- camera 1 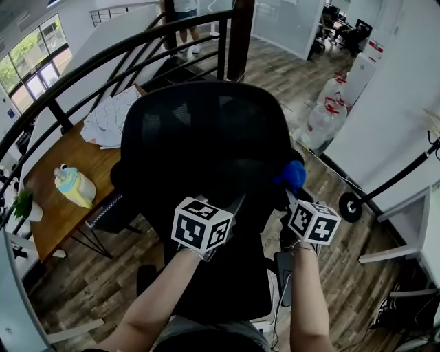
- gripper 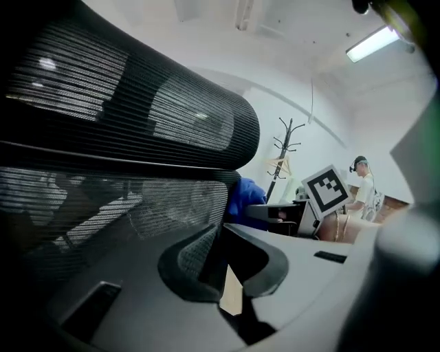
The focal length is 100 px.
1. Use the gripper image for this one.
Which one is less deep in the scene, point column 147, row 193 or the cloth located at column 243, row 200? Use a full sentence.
Looking at point column 147, row 193 and the cloth located at column 243, row 200, what sits nearer the lens is point column 147, row 193.
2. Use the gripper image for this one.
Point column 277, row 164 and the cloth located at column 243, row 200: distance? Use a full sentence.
The real-world distance between point column 277, row 164 and the cloth located at column 243, row 200 is approximately 40.7 inches.
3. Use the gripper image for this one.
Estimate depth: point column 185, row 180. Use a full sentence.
Measured from the camera, point column 185, row 180 is 6.0 inches away.
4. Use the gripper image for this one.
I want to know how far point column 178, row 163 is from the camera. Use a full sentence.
The z-distance from the camera to point column 178, row 163 is 4.7 inches.
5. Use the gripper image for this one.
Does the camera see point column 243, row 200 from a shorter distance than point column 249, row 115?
No.
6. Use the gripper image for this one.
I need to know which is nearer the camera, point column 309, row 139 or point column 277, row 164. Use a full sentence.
In the comparison between point column 309, row 139 and point column 277, row 164, the closer to the camera is point column 277, row 164.
